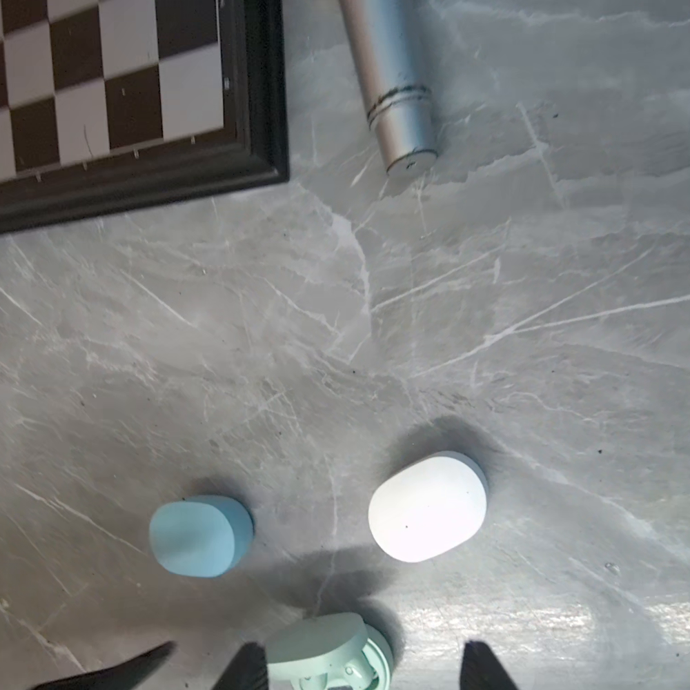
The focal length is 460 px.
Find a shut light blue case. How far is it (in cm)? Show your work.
Location: (200, 533)
Opposite edges: (149, 536), (254, 536)
Span in the image = 254 - 149 = 105 px
Physical span ≈ 6.2 cm
Distance from the camera = focal length × physical span / span in the image = 460 × 6.2 / 105 = 27.2 cm
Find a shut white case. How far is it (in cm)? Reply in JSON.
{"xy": [426, 509], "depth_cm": 21.6}
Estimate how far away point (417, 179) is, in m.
0.23
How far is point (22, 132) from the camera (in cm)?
26.6
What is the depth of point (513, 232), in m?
0.22
